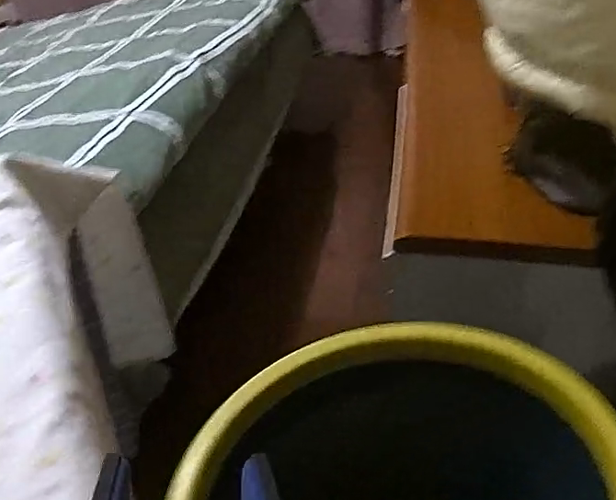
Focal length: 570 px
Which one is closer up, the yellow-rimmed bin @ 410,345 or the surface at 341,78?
the yellow-rimmed bin @ 410,345
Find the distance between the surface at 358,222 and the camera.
175.9 cm
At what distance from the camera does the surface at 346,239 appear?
169.6 cm
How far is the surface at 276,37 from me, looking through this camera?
168.7 cm
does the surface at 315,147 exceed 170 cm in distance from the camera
yes
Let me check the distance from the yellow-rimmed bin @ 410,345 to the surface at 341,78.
255.2 cm
